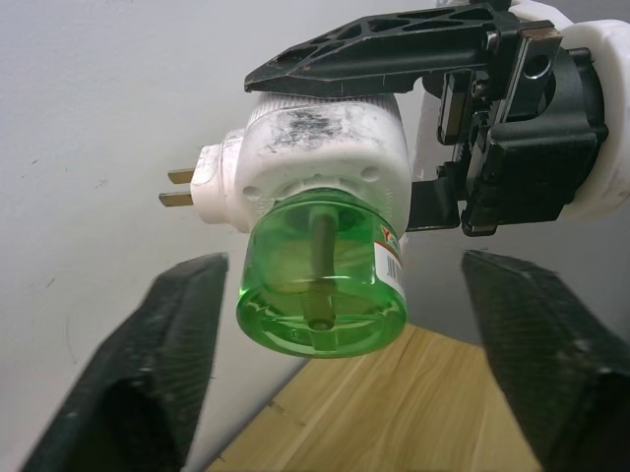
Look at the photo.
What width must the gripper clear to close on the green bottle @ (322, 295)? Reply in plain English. To grasp the green bottle @ (322, 295), the gripper must open about 3.9 centimeters.
